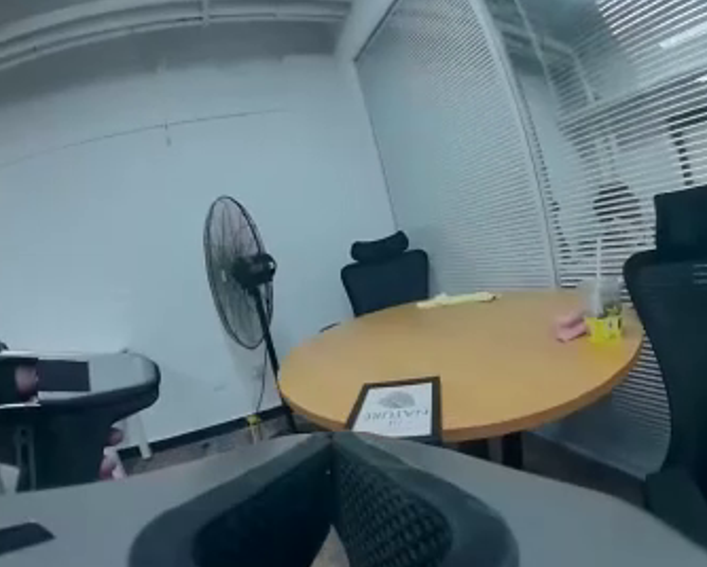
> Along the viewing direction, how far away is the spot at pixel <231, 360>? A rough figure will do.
197 centimetres from the camera.
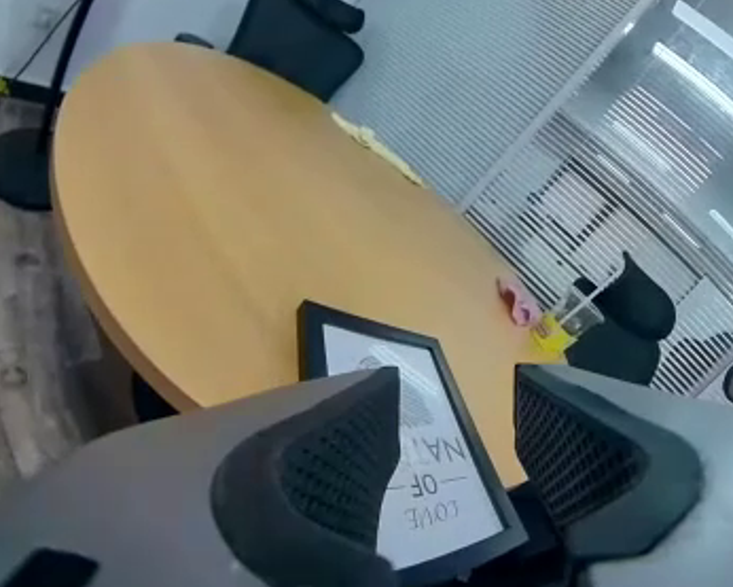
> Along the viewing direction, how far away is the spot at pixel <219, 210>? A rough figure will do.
29 centimetres from the camera.
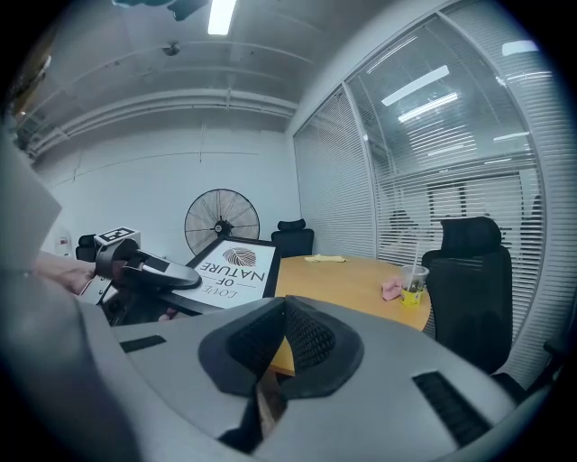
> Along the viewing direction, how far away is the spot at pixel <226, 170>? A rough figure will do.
175 centimetres from the camera.
